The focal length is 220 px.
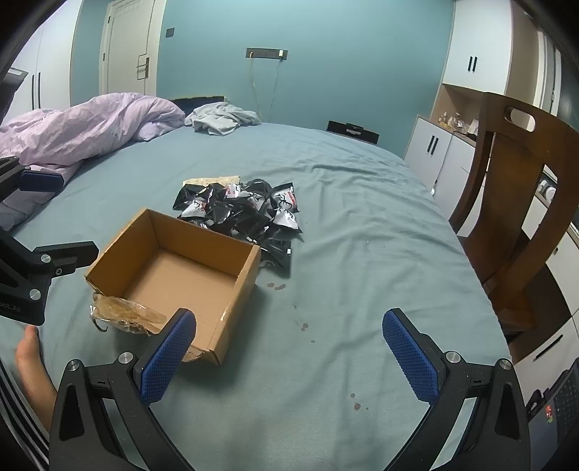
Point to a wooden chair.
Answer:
[521,203]

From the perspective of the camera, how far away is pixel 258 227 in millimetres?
359

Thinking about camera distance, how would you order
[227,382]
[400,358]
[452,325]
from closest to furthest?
[400,358] → [227,382] → [452,325]

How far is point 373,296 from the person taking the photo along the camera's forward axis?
311 mm

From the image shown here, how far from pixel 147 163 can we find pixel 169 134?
298 mm

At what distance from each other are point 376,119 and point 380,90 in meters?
0.27

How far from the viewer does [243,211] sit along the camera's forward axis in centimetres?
36.9

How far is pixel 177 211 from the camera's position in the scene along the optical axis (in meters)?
0.38

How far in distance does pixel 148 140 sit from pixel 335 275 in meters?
0.81

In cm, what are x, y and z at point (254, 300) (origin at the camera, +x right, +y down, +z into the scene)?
(-4.6, 7.1, 28.5)

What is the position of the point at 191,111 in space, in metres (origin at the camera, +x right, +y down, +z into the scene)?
(-0.796, -1.097, 1.441)

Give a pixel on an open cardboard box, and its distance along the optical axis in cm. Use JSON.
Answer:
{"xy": [174, 268], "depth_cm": 29.2}

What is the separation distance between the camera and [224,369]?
0.21 meters

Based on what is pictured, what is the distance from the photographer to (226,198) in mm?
363

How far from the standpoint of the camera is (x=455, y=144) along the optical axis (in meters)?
1.02

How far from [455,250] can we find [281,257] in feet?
1.42

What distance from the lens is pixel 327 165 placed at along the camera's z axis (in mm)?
607

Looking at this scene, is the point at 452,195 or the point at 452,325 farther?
the point at 452,195

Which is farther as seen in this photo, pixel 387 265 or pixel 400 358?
pixel 387 265
